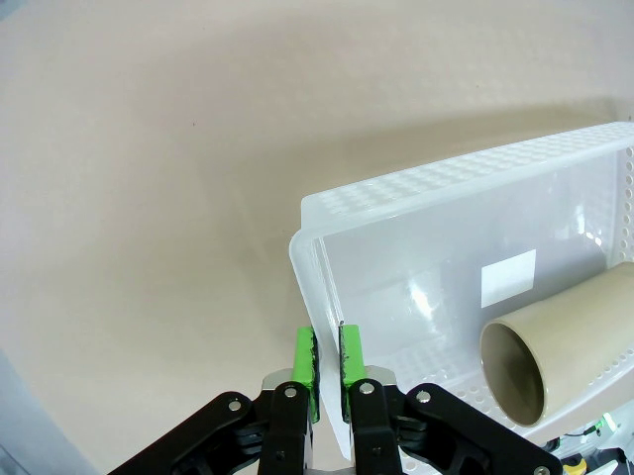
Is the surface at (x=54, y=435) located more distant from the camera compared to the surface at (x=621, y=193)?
Yes.
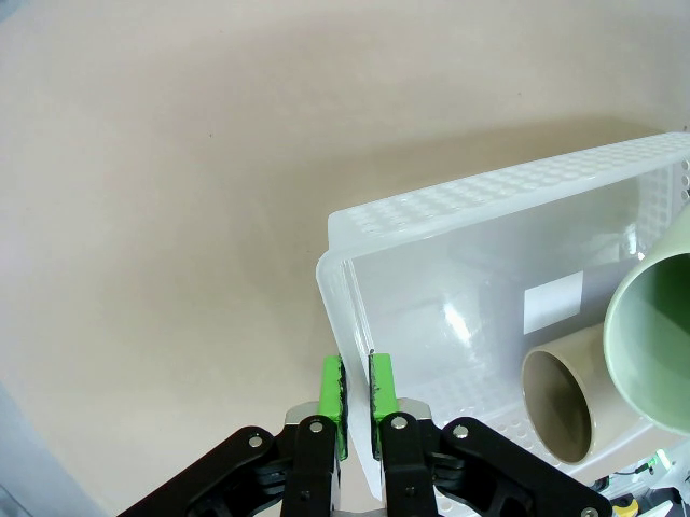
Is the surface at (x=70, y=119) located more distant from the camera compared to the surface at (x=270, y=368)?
No.
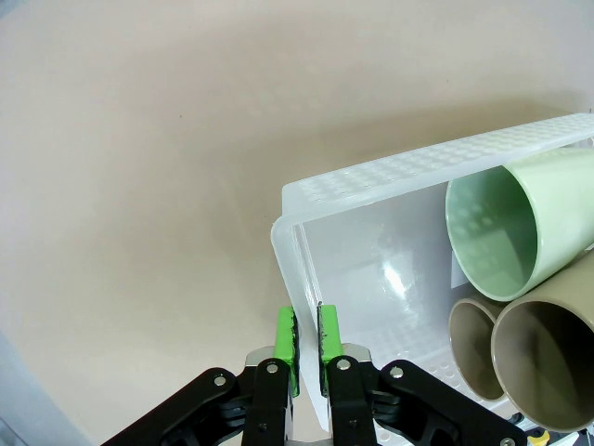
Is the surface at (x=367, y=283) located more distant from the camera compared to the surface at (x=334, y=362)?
Yes.
